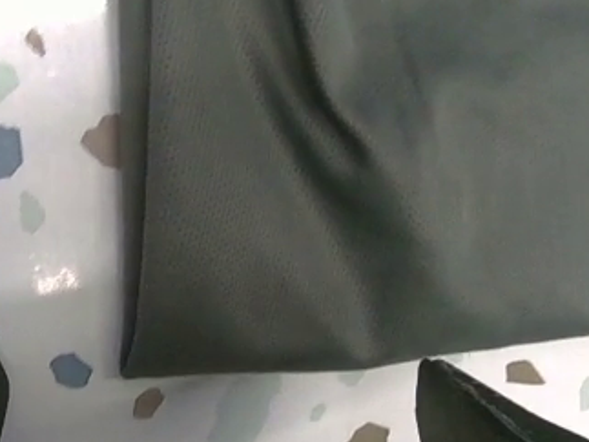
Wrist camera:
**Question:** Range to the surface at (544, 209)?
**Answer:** 20.4 centimeters.

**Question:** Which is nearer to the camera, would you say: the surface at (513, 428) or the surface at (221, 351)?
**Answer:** The surface at (513, 428).

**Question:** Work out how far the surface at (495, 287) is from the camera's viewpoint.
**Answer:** 19.3 centimeters.

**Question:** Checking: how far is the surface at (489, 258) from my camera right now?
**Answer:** 19.2 centimeters.

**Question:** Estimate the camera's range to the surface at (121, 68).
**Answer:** 15.1 centimeters.

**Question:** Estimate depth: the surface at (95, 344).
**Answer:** 15.6 centimeters.

